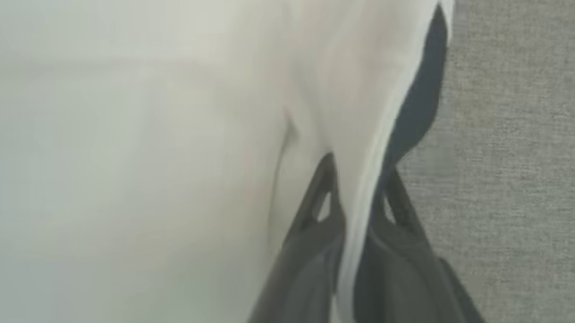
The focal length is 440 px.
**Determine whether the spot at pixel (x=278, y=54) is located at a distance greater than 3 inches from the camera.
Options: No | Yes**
Yes

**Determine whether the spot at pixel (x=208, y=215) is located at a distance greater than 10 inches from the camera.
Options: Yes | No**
No

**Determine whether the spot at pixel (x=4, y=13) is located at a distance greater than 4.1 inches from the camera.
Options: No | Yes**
Yes

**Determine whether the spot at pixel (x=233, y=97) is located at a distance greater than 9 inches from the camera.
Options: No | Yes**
No

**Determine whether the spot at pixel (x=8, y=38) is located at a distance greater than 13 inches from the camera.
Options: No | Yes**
No

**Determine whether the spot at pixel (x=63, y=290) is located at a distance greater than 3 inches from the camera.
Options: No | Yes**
Yes

